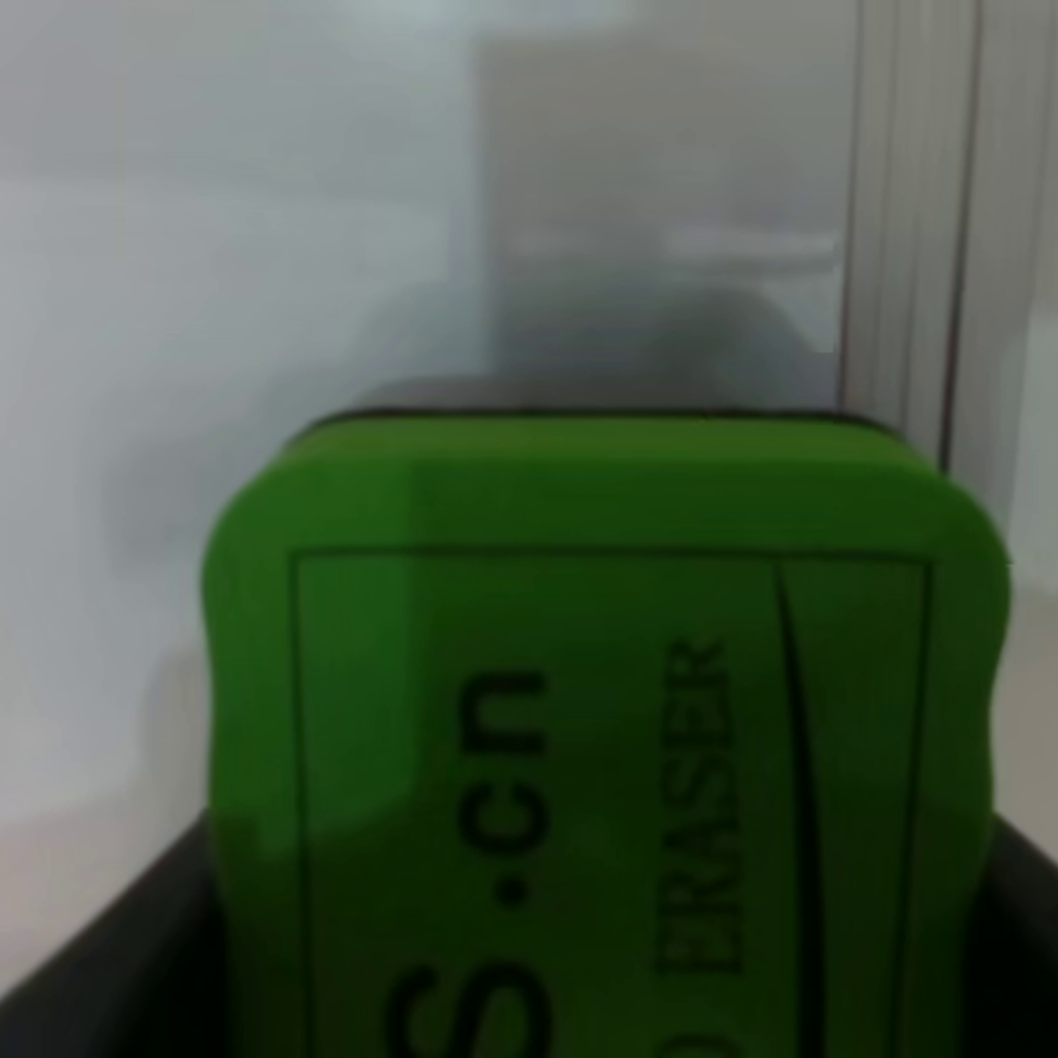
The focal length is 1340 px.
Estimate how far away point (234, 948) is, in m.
0.095
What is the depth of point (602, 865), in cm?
9.5
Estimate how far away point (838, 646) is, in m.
0.093
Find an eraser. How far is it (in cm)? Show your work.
Location: (605, 741)
Endpoints: (212, 735), (988, 735)
Span in pixels = 988 − 212 = 776 px
True span ≈ 5.4 cm
Depth = focal length × true span ÷ span in pixels = 1340 × 5.4 ÷ 776 = 9.3 cm
